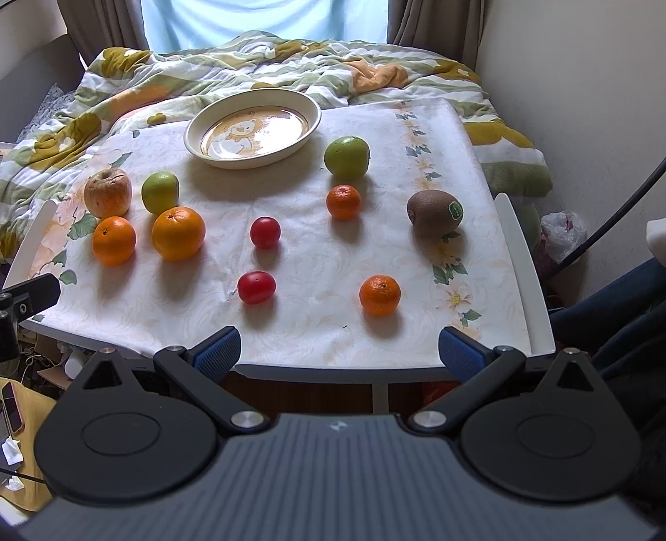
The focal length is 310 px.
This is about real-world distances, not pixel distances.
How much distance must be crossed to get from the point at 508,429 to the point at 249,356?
230 millimetres

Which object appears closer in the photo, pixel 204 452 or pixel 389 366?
pixel 204 452

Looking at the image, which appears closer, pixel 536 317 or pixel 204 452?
pixel 204 452

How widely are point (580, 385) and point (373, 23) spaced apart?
171.3 centimetres

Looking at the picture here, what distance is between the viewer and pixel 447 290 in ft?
0.929

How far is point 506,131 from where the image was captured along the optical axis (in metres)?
0.583

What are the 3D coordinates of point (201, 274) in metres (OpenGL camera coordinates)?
(-0.135, -0.018, -0.290)

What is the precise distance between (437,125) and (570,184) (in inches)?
21.99

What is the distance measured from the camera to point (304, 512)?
0.111 ft

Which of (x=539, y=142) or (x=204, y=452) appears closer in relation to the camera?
(x=204, y=452)

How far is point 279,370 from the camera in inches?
9.43

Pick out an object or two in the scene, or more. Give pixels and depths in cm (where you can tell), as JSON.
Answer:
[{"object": "green apple", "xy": [346, 157], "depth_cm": 33.5}, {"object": "cream bowl", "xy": [315, 109], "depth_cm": 40.4}, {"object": "kiwi", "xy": [434, 213], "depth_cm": 29.4}, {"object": "wall", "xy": [583, 104], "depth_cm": 55.5}, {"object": "phone", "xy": [13, 406]}]

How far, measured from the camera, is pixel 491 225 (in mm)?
316

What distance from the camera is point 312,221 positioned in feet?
1.082

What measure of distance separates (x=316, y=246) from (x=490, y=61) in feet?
4.180

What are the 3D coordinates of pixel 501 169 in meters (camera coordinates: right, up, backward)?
(0.339, 0.177, -0.557)

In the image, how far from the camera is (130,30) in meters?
0.975

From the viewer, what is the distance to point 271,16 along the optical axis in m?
1.194
